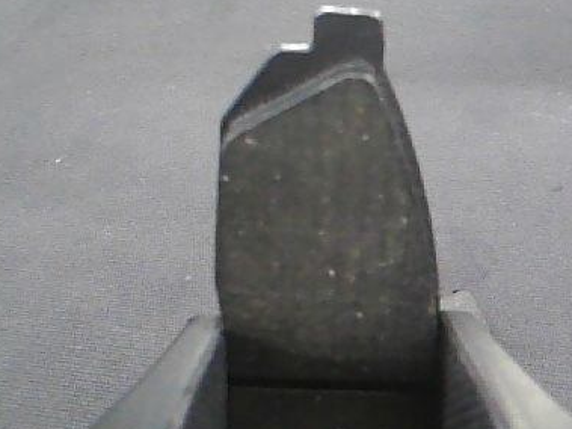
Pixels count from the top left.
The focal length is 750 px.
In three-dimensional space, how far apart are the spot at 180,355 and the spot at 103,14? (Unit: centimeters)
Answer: Around 74.2 cm
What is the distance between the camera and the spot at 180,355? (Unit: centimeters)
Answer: Around 10.8 cm
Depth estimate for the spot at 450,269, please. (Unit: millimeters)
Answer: Around 458 mm
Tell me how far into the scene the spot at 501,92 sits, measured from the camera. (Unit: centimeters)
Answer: Around 60.1 cm
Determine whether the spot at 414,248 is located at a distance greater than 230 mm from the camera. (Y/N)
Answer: N
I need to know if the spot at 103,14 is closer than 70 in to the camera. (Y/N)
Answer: Y
